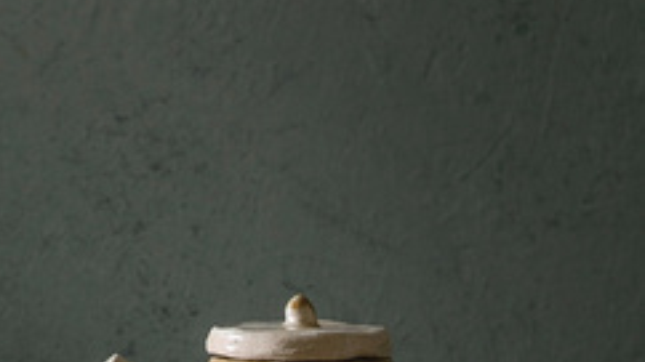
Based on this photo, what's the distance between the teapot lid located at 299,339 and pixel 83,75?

Approximately 19.1 centimeters.

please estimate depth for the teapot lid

Approximately 102.6 centimeters.

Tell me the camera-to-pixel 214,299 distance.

Approximately 116.0 centimeters.

